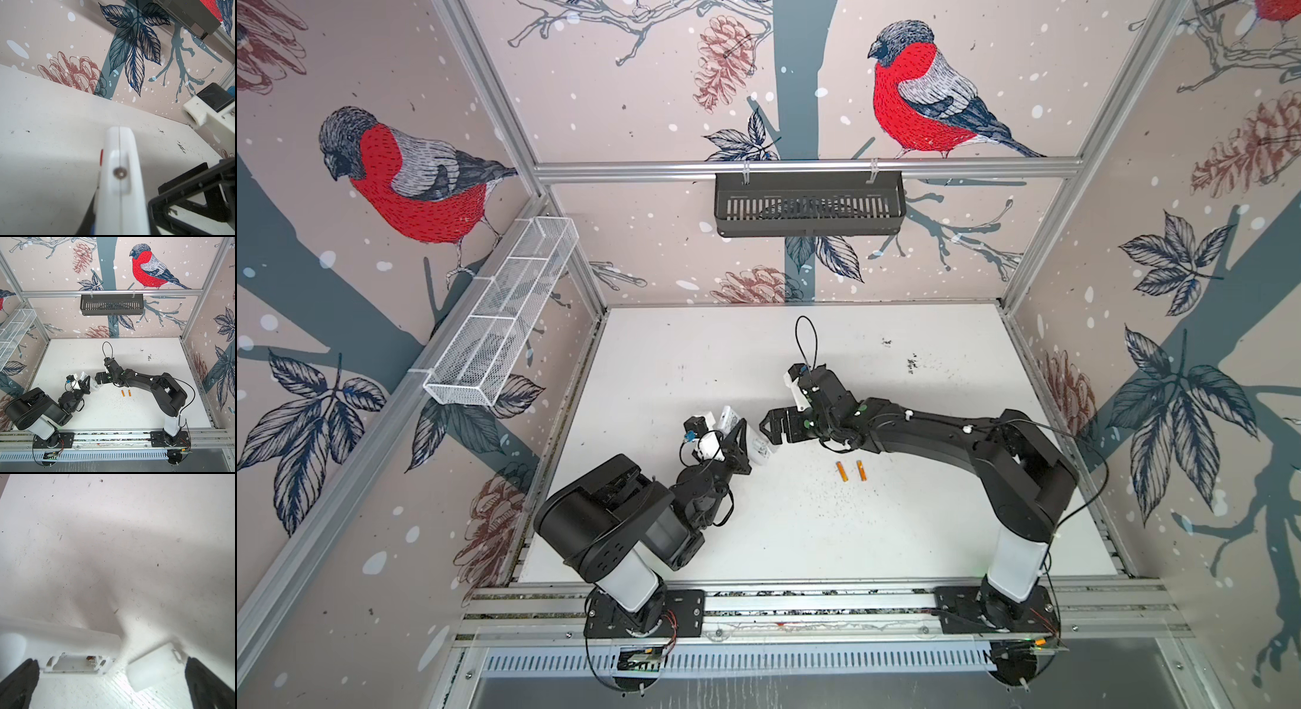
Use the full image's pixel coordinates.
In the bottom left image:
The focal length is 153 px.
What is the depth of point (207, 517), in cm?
16.2
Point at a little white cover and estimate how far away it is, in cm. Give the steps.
Pixel: (151, 668)
Opposite edges: (129, 682), (180, 654)
Span in pixels = sqrt((180 - 129)**2 + (682 - 654)**2) = 58 px
Real span ~ 6.3 cm
Depth = focal length * real span / span in pixels = 153 * 6.3 / 58 = 16.6 cm
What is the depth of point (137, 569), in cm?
18.8
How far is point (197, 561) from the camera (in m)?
0.16
